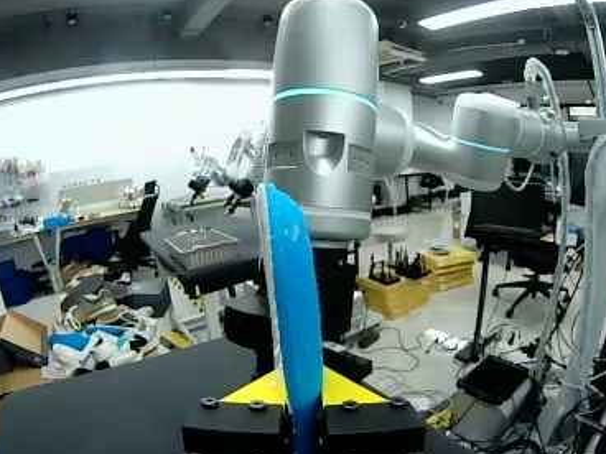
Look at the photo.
> Under 0.051m from the camera, the insole at (297,288)? True or false?
false
> How far into the scene is point (463,418), counting from the camera, in m?
1.02m
> please estimate depth for point (214,38)
Answer in m.
4.23m
> How far does point (547,111) lie from the point of view of this shot, in m?
0.73m
